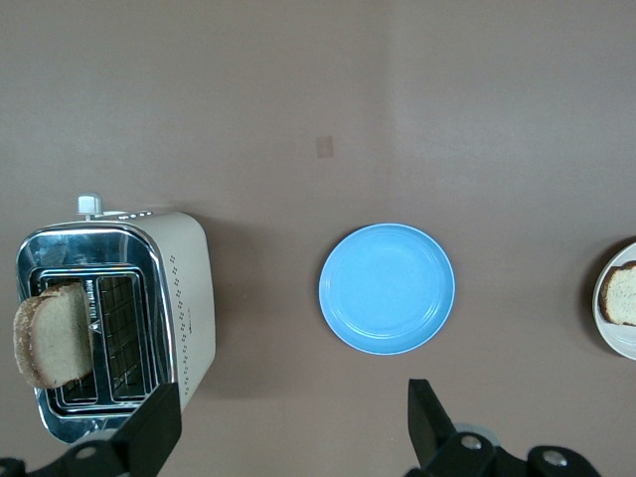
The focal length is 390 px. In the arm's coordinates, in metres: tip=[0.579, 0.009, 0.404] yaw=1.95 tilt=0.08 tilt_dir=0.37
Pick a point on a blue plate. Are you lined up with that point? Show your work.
Blue plate: at (387, 288)
Where the gripper would land: (314, 238)
Error right in the image ≈ 0.107 m
Error up in the image ≈ -0.076 m
Image right, in the arm's axes = (cos(yaw), sin(yaw)) = (cos(1.95), sin(1.95)) = (-0.370, 0.929)
Image up, in the arm's axes = (-sin(yaw), cos(yaw)) = (-0.929, -0.370)
Move = error right × image right + error up × image up = 0.107 × (-0.370, 0.929) + (-0.076) × (-0.929, -0.370) = (0.031, 0.128) m
Target = tip + move = (0.579, 0.009) + (0.031, 0.128) = (0.610, 0.137) m
Length of the move = √(0.031² + 0.128²) = 0.132 m
Lined up (within 0.02 m)? 0.132 ≥ 0.02, so no
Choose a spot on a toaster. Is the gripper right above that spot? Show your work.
Toaster: at (184, 299)
Where the gripper would land: (314, 238)
Error right in the image ≈ -0.147 m
Error up in the image ≈ -0.046 m
Image right, in the arm's axes = (cos(yaw), sin(yaw)) = (cos(1.95), sin(1.95)) = (-0.370, 0.929)
Image up, in the arm's axes = (-sin(yaw), cos(yaw)) = (-0.929, -0.370)
Move = error right × image right + error up × image up = -0.147 × (-0.370, 0.929) + (-0.046) × (-0.929, -0.370) = (0.097, -0.120) m
Target = tip + move = (0.579, 0.009) + (0.097, -0.120) = (0.676, -0.111) m
Length of the move = √(0.097² + (-0.120)²) = 0.154 m
Lined up (within 0.02 m)? 0.154 ≥ 0.02, so no
